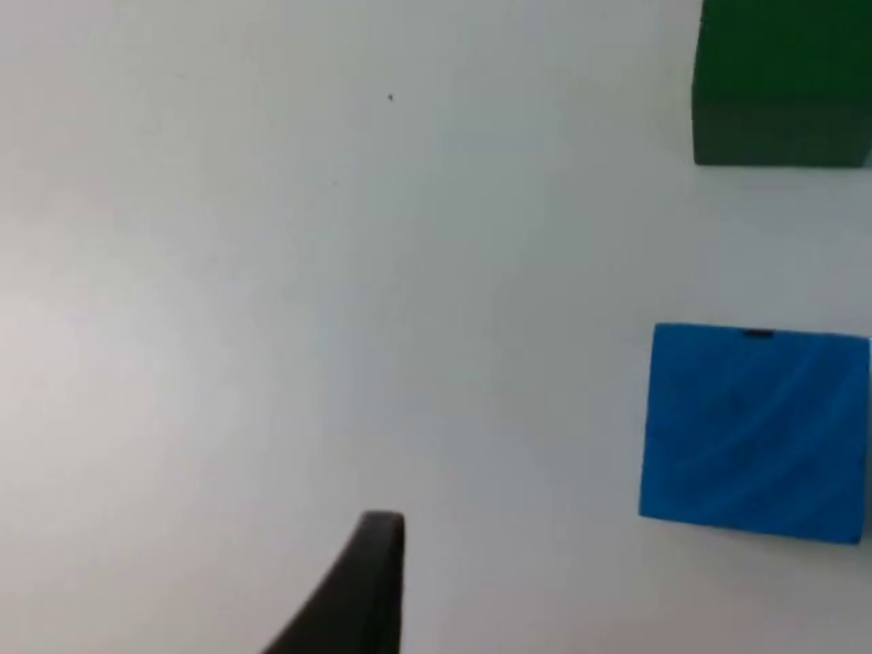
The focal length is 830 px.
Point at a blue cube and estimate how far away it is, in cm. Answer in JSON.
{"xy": [756, 433], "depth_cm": 19.8}
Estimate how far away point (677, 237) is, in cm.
27.2
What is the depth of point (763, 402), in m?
0.199
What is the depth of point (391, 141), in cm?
31.5
